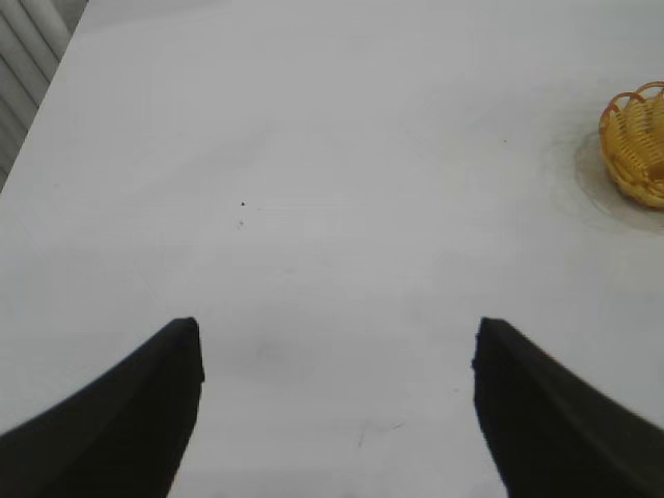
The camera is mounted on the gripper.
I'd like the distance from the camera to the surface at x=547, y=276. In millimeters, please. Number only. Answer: 387
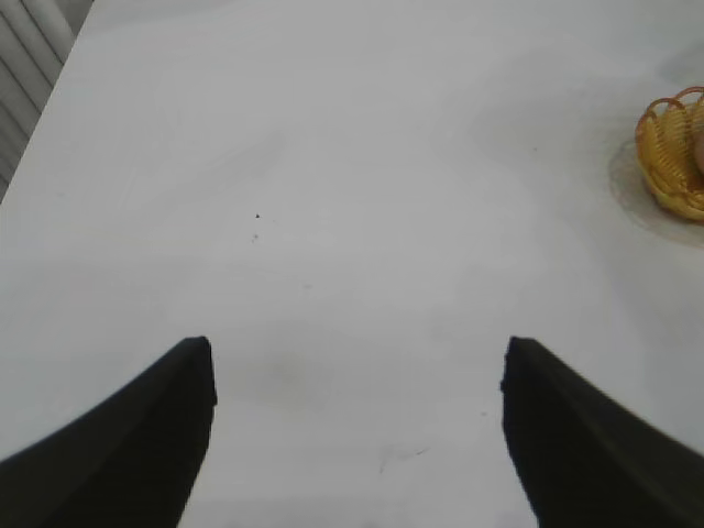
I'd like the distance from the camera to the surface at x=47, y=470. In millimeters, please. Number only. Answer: 73
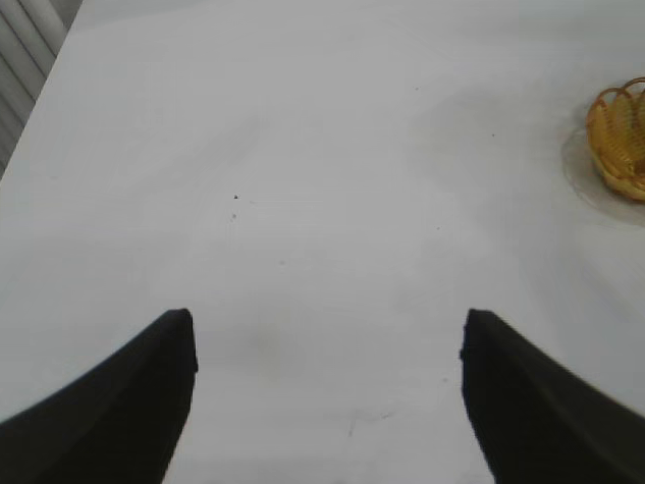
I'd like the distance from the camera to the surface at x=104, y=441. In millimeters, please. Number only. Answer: 80
